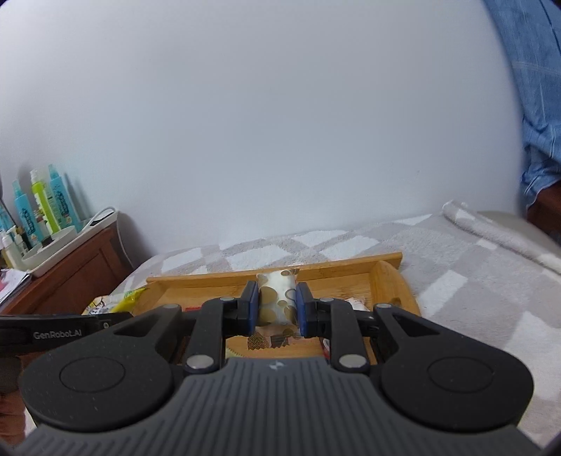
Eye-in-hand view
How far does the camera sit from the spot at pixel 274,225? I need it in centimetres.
53.9 centimetres.
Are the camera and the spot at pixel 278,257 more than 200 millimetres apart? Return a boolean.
True
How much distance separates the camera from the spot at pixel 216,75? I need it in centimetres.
42.9 centimetres.
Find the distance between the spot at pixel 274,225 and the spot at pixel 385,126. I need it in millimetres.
292 millimetres.
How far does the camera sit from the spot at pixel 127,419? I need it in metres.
0.033 metres.
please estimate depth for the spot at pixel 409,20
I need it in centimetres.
31.6 centimetres.
